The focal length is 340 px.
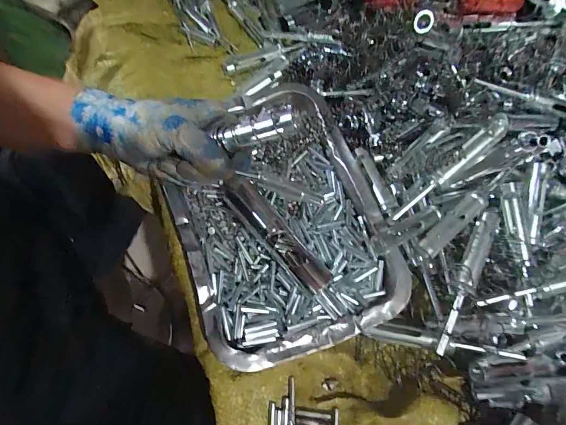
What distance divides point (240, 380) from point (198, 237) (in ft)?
0.410

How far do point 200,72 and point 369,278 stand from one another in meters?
0.299

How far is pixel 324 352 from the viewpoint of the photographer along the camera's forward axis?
0.941 ft

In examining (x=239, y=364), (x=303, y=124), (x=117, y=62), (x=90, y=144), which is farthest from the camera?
(x=117, y=62)

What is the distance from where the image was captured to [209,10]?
42.2cm

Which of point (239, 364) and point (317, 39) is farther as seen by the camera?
point (317, 39)

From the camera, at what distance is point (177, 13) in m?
0.414

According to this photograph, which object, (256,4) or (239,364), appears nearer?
(239,364)

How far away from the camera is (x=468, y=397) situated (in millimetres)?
295

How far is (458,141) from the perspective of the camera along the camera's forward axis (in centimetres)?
33.2

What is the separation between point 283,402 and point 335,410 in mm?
43

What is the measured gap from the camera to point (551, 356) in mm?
299

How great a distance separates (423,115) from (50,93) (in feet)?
1.150

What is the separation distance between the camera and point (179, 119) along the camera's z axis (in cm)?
26.1

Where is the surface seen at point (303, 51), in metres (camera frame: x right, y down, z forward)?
(0.024, -0.189, 0.406)

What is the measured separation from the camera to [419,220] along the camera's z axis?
0.308 m

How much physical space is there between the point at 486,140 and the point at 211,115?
248mm

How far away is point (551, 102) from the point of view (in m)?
0.349

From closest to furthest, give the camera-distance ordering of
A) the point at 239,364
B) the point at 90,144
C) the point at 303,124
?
1. the point at 239,364
2. the point at 90,144
3. the point at 303,124

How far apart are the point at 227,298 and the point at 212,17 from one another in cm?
33.6

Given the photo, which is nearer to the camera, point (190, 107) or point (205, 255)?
point (190, 107)

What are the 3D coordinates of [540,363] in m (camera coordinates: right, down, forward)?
(0.223, 0.131, 0.297)

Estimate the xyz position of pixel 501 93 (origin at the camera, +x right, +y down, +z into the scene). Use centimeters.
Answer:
(21.5, -11.7, 33.9)
